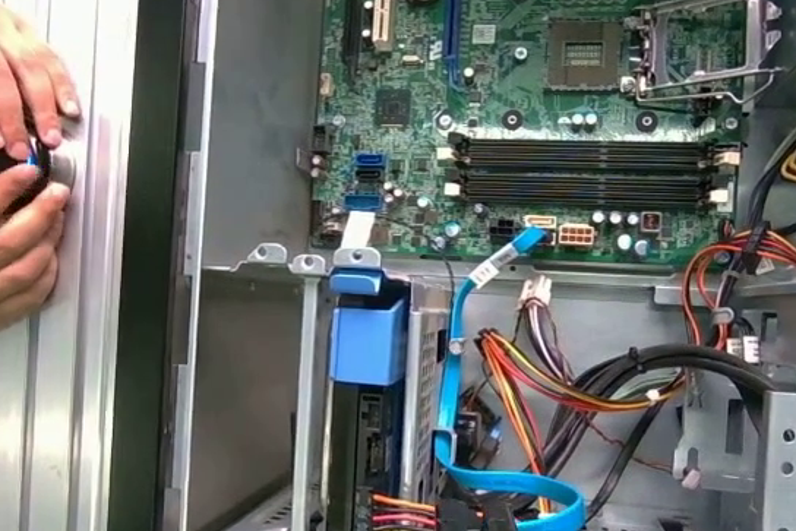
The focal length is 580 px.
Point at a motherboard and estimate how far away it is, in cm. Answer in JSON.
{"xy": [512, 85], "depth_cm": 33.4}
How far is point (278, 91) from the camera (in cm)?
30.9
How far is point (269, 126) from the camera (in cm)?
30.2
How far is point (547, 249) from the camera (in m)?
0.329
